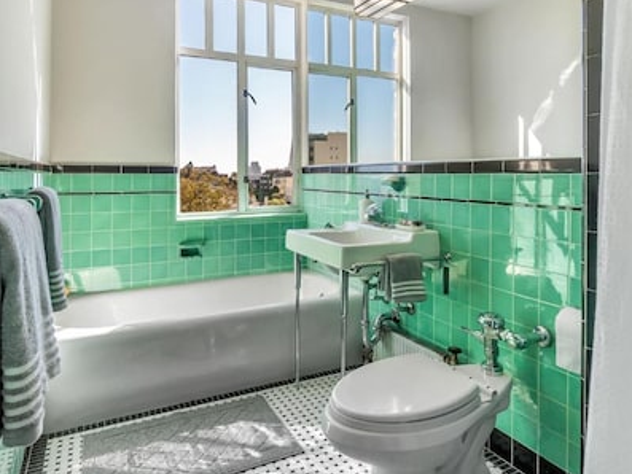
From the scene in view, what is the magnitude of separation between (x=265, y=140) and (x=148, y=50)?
3.31ft

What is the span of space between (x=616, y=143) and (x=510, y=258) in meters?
1.09

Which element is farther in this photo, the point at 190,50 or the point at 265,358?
the point at 190,50

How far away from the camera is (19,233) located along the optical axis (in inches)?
34.3

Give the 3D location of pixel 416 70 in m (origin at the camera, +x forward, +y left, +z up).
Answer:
(2.55, -0.59, 0.97)

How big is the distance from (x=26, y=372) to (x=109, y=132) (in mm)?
2487

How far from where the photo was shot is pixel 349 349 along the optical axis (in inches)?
113

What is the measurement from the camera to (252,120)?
340 centimetres

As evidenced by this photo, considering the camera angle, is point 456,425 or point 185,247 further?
point 185,247

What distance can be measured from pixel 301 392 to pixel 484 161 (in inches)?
62.6

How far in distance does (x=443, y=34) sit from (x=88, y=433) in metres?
2.67

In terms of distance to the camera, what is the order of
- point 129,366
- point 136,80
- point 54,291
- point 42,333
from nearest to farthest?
point 42,333
point 54,291
point 129,366
point 136,80

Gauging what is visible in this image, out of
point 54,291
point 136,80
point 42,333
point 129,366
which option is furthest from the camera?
point 136,80

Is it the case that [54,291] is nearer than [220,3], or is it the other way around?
[54,291]

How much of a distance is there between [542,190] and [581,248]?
264 millimetres

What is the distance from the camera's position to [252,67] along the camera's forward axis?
3.37 meters

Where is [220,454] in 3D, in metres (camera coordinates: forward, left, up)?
(2.05, 0.41, -0.94)

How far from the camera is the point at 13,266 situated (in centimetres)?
78

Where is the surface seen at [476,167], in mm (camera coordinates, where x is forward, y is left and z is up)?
(1964, -715, 311)

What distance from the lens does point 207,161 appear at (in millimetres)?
3335

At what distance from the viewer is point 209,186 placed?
11.0 feet

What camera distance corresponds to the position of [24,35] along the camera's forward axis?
1.80 meters

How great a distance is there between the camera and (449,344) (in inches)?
87.2
